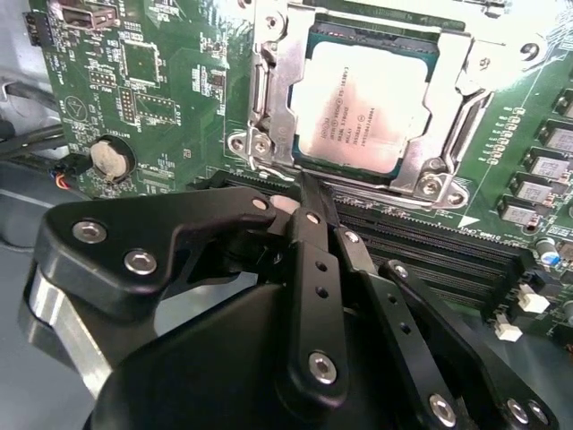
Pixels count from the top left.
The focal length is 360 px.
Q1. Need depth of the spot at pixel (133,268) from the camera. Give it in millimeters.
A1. 70 millimeters

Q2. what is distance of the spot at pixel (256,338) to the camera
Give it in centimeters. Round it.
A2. 7 centimeters

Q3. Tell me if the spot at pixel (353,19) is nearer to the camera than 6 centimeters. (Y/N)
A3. N

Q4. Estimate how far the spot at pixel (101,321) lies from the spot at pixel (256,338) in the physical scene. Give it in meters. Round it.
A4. 0.03 meters

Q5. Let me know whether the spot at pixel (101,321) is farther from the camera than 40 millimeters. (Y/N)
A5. Y

